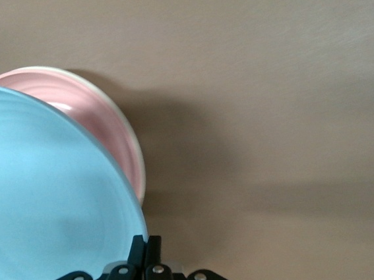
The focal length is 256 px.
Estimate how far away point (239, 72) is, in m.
0.21
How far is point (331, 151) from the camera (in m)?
0.22
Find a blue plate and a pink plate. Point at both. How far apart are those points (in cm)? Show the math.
Blue plate: at (38, 201), depth ≈ 18.3 cm
Pink plate: at (94, 115), depth ≈ 23.2 cm
Offset in the image plane ≈ 7.5 cm
Depth offset = 23.2 - 18.3 = 4.9 cm
Straight-line distance = √(offset in the image plane² + depth offset²) = √(7.5² + 4.9²) = 9.0 cm
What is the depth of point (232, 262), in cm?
26.8
